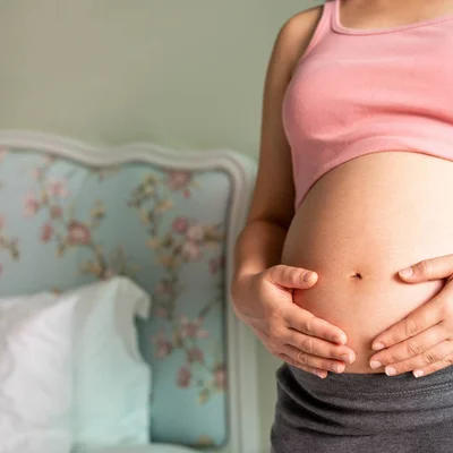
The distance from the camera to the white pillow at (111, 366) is 2.6m.
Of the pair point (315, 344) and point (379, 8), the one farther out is point (379, 8).
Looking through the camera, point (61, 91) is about 3.0m away.
